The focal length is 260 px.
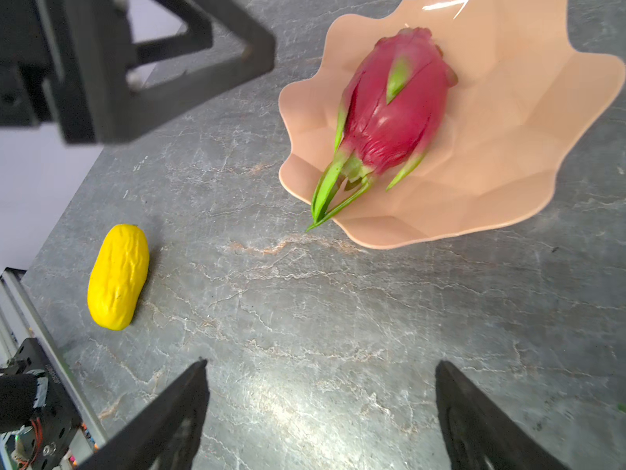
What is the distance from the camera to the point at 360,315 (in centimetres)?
23.9

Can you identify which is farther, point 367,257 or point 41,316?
point 41,316

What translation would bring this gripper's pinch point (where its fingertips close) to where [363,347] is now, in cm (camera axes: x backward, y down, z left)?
(-13.4, 4.4, -4.2)

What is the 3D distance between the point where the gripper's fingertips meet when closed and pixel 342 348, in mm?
151

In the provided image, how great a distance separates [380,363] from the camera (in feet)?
0.724

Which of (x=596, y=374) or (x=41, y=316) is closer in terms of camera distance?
(x=596, y=374)

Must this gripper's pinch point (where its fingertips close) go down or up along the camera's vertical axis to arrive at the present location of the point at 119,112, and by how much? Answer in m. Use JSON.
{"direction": "up", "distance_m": 0.086}

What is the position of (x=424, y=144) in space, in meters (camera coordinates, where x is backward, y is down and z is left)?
(-0.202, -0.067, -0.088)

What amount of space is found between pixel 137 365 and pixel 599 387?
0.434 m

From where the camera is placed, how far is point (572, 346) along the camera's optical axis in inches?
6.89

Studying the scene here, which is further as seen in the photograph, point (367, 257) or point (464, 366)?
point (367, 257)

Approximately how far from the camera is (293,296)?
27.2cm

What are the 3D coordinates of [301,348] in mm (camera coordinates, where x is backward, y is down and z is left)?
(-253, 100, 11)

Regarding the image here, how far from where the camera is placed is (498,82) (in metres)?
0.223

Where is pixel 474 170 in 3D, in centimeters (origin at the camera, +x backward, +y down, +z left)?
(-21.6, -5.1, -13.7)

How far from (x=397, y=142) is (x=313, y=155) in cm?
8.9

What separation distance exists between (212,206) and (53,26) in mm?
299

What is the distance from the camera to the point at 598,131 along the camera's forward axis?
0.203 m

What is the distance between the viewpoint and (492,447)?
2.53 inches

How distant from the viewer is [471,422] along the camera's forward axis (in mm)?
72

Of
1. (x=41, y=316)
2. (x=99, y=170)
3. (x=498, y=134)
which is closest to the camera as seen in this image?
(x=498, y=134)

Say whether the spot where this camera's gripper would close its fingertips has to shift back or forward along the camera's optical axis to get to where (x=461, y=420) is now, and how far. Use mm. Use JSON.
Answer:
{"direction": "back", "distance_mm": 18}

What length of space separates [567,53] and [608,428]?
0.774 ft

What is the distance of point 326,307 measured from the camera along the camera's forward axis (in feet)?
0.834

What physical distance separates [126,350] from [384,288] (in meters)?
0.334

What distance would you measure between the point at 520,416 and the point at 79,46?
0.283 meters

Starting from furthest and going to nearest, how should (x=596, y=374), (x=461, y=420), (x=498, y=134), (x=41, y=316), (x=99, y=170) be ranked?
(x=99, y=170) → (x=41, y=316) → (x=498, y=134) → (x=596, y=374) → (x=461, y=420)
